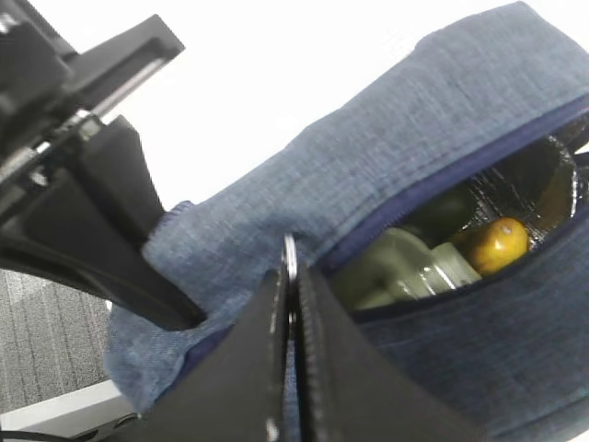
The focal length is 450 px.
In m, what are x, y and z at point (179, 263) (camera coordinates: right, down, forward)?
(-0.039, 0.020, 0.150)

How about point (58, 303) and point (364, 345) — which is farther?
point (58, 303)

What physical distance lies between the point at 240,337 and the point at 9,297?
1.70 metres

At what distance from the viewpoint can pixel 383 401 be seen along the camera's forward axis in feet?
0.21

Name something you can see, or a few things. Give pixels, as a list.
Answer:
- lunch bag (443, 119)
- lunch box (404, 268)
- pear (498, 243)
- dark cucumber (450, 211)

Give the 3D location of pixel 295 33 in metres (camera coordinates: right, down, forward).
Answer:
(-0.001, -0.162, 0.431)

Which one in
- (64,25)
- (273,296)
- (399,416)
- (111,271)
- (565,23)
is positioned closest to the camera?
(399,416)

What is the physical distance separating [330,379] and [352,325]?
0.02m

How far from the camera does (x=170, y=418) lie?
6.0 cm

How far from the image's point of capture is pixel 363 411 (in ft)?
0.20

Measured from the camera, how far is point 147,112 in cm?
43.9

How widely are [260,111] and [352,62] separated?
9.3cm

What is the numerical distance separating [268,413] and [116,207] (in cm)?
11.8

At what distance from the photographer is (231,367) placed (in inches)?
2.93

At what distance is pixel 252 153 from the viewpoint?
393 millimetres

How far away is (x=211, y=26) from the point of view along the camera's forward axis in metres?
0.46

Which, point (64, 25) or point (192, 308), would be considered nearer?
point (192, 308)

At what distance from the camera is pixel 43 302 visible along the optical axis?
4.732 ft
